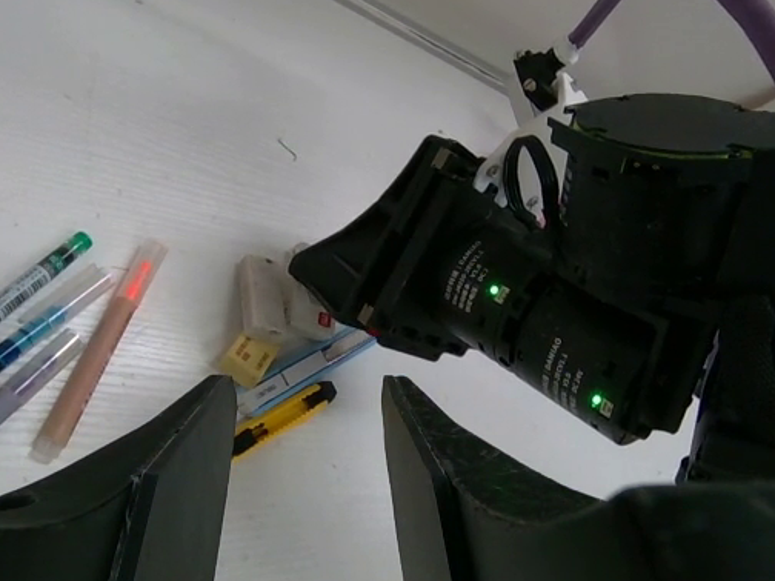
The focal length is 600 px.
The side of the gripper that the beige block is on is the left.
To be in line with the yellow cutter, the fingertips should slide two centimetres left.
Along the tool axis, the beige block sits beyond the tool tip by ten centimetres.
